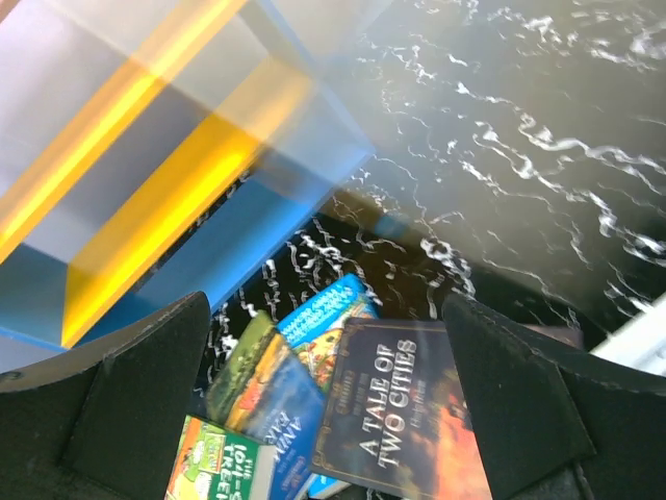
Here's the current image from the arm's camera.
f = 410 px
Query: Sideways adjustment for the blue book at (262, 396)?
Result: 8.0 cm to the left
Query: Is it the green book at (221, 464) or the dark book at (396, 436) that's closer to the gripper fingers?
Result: the dark book
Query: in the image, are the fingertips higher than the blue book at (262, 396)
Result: yes
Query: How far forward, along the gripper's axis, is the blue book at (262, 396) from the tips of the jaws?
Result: about 9.2 cm
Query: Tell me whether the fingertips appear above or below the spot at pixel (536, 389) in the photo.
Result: above
